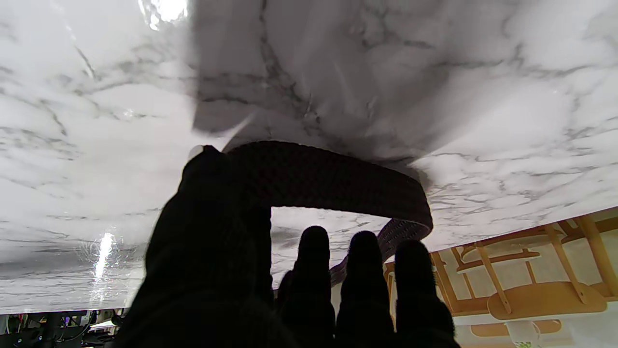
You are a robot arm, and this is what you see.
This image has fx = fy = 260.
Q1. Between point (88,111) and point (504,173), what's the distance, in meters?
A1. Taking depth into account, point (88,111) and point (504,173) are 0.245 m apart.

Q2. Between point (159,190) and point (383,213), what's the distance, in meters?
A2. Taking depth into account, point (159,190) and point (383,213) are 0.133 m apart.

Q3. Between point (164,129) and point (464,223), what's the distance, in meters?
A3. Taking depth into account, point (164,129) and point (464,223) are 0.332 m apart.

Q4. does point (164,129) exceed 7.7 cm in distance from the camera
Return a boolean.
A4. True

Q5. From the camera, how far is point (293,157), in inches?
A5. The camera sees point (293,157) at a depth of 5.0 in.

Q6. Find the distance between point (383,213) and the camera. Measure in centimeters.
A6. The z-distance from the camera to point (383,213) is 15.0 cm.

